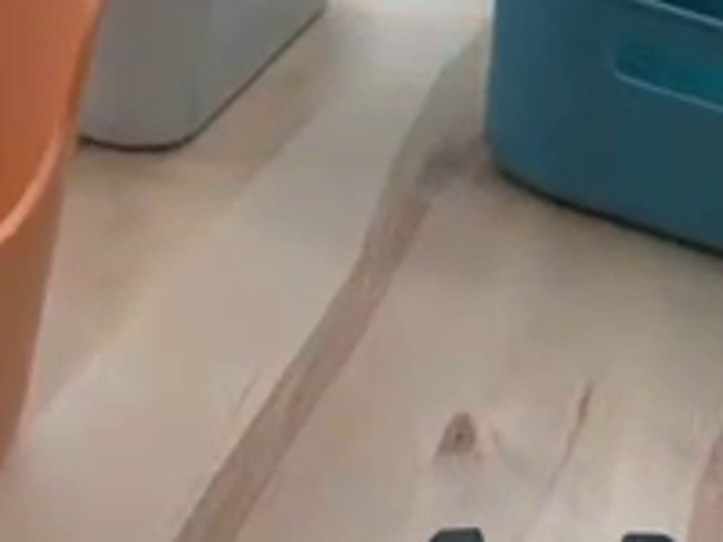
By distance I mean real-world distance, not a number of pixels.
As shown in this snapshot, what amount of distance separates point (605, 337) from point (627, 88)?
80mm

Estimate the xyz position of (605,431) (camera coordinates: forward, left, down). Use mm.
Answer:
(302, -65, 42)

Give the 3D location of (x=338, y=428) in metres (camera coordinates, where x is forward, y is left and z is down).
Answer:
(0.288, 0.005, 0.039)

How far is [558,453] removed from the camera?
29.2cm

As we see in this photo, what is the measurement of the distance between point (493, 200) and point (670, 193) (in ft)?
0.19

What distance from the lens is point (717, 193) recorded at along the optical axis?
37.1 centimetres

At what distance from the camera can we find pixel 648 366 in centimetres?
33.0

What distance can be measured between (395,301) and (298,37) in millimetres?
174

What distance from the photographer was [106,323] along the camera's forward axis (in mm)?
307

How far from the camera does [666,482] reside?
11.40 inches

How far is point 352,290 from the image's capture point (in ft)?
1.11

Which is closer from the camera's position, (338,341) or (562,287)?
(338,341)

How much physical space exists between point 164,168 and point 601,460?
0.17m

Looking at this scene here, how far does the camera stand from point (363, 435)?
28.7cm

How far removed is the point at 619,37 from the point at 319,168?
0.10 m

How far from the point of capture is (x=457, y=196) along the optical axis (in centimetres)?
39.1

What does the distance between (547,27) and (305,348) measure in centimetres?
13.1

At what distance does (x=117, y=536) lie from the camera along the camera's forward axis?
0.815 feet

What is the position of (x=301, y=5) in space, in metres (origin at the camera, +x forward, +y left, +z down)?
(0.462, 0.021, -0.101)
